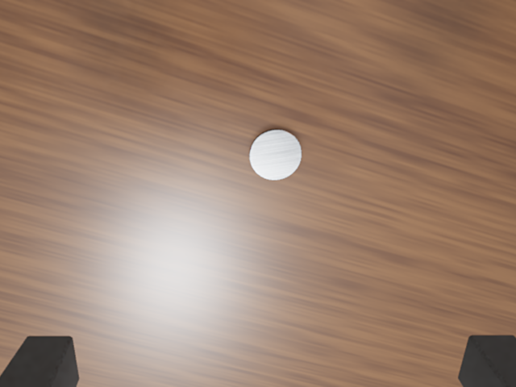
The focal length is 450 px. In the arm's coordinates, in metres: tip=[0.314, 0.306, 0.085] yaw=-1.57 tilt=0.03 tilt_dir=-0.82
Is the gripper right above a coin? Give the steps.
Coin: pixel (275, 154)
Going straight down, the gripper lands at: (243, 207)
Offset right in the image ≈ 0.011 m
Offset up in the image ≈ 0.021 m
Image right, in the arm's axes = (cos(yaw), sin(yaw)) = (cos(-1.57), sin(-1.57)) = (0.001, -1.000)
Image up, in the arm's axes = (-sin(yaw), cos(yaw)) = (1.000, 0.001)
Move = offset right × image right + offset up × image up = 0.011 × (0.001, -1.000) + 0.021 × (1.000, 0.001) = (0.021, -0.011) m
Goal = tip + move = (0.314, 0.306) + (0.021, -0.011) = (0.335, 0.295) m
Length of the move = √(0.021² + (-0.011)²) = 0.024 m
Lined up (within 0.02 m)? 0.024 ≥ 0.02, so no
